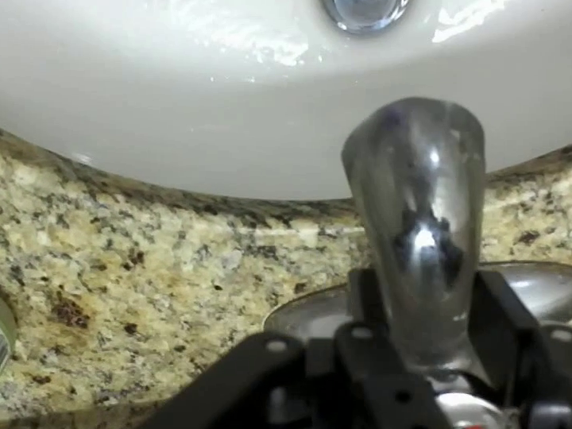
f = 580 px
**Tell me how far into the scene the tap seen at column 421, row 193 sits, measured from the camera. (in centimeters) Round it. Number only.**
15

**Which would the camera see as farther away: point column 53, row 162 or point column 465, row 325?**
point column 53, row 162

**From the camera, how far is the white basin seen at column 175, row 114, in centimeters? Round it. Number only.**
25

